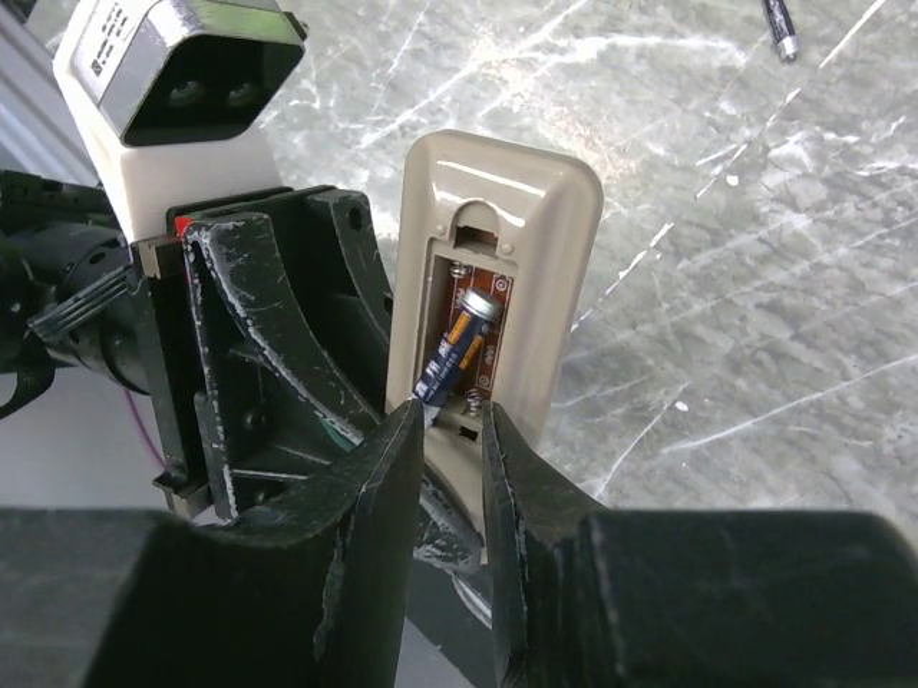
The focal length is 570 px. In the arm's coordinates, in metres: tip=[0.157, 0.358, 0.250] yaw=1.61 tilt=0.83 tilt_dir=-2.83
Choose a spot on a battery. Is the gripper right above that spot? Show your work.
Battery: at (479, 311)
Going straight down, the gripper lands at: (456, 406)
Offset right in the picture: about 0.008 m
Offset up in the picture: about 0.026 m
Picture right, in the arm's axes = (cos(yaw), sin(yaw)) = (cos(1.61), sin(1.61)) = (-0.039, 0.999)
Picture up, in the arm's axes = (-sin(yaw), cos(yaw)) = (-0.999, -0.039)
Move = offset right * picture right + offset up * picture up = 0.008 * (-0.039, 0.999) + 0.026 * (-0.999, -0.039) = (-0.026, 0.007) m
New position = tip + move = (0.157, 0.358) + (-0.026, 0.007) = (0.131, 0.365) m
Length of the move = sqrt((-0.026)^2 + 0.007^2) = 0.027 m
Lined up (within 0.02 m)? 0.027 >= 0.02, so no
